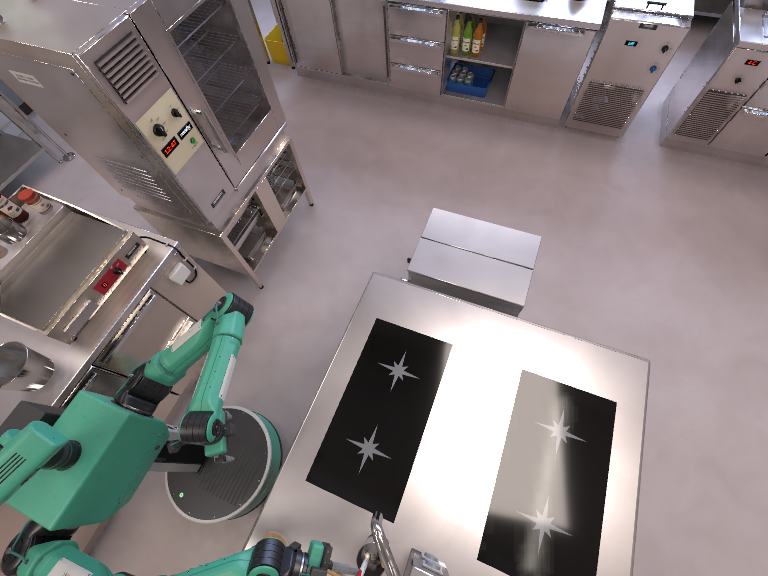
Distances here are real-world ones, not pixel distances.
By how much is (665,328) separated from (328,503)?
239.2 centimetres

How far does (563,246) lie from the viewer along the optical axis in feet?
8.982

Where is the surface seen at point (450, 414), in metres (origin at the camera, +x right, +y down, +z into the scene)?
(0.258, 0.491, 1.410)

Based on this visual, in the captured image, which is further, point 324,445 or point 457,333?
point 457,333

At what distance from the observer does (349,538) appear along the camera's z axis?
124.7cm

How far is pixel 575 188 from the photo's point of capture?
117.39 inches

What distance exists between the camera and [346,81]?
373.9 centimetres

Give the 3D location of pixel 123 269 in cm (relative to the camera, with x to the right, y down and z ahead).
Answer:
(-125.5, -8.9, 174.9)

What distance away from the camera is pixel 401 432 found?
1.391 m

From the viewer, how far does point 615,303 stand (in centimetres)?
250.5

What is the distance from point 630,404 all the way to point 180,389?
2.388m

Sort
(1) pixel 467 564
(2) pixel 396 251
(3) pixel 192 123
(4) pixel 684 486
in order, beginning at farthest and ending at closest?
1. (2) pixel 396 251
2. (4) pixel 684 486
3. (3) pixel 192 123
4. (1) pixel 467 564

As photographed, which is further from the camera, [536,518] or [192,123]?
[192,123]

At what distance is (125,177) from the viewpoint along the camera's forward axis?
6.240 ft

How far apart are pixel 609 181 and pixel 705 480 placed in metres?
2.179

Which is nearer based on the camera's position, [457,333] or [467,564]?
[467,564]

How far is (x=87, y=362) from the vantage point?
1616mm

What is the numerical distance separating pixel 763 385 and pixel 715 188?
1583 millimetres

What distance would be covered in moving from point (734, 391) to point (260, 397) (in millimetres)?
2932

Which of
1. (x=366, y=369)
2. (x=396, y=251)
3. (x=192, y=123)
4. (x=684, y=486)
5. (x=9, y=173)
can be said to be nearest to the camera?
(x=366, y=369)

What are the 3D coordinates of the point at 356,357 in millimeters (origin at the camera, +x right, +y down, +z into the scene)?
(-116, 294, 1538)

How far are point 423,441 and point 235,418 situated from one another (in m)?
1.206

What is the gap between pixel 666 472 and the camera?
6.662 feet
